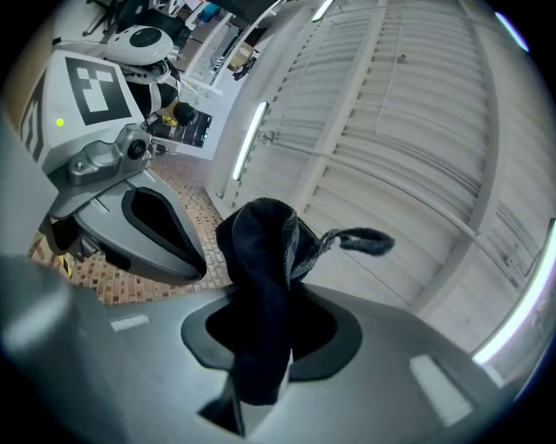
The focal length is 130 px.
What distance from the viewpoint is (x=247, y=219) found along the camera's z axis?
0.331ft

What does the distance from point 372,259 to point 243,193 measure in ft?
7.07

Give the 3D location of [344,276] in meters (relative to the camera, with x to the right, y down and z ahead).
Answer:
(0.636, 0.521, 1.135)

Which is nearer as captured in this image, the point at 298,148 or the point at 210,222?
the point at 298,148

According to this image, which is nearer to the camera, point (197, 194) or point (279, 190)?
point (279, 190)

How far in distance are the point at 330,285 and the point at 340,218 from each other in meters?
0.68

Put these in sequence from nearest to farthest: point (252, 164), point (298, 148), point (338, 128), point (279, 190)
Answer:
point (338, 128) → point (298, 148) → point (279, 190) → point (252, 164)

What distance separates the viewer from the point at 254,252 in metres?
0.09

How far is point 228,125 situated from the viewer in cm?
223.3

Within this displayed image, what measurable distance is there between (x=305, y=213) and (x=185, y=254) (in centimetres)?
141.8

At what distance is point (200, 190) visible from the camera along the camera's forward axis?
254.7 cm

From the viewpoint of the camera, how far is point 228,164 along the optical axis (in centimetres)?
240.3

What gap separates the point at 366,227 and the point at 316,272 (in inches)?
26.53

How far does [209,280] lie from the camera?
3.232ft

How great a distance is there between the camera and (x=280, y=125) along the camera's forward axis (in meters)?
1.73

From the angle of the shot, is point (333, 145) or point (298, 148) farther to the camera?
point (298, 148)

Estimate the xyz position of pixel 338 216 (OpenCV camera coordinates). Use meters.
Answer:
(0.587, -0.053, 1.213)

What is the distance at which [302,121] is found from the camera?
4.779 ft

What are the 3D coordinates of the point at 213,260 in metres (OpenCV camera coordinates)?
(-0.633, 0.388, 1.201)

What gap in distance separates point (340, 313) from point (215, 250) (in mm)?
1488

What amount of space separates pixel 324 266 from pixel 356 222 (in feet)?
1.78

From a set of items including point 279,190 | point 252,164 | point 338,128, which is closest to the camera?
point 338,128

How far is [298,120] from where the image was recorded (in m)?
1.50
